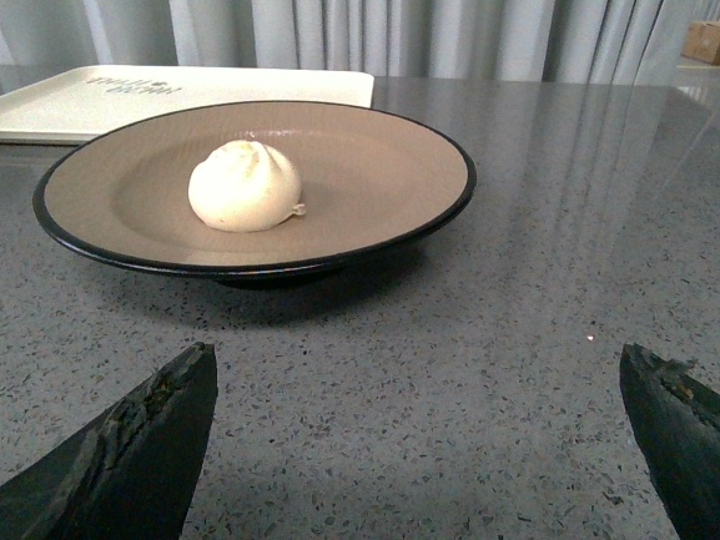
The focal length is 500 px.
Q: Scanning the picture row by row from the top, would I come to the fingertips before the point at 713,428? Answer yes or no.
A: yes
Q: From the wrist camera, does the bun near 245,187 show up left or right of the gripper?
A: left
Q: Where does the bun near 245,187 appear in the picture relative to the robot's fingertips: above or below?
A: above
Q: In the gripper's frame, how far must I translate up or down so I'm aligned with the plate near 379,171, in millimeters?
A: down: 44 millimeters
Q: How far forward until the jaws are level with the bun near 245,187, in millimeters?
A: 141 millimeters
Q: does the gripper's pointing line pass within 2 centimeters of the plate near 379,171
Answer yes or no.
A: no
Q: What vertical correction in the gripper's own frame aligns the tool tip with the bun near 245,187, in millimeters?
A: down: 24 millimeters
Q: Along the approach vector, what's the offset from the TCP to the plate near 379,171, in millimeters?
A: 214 millimeters
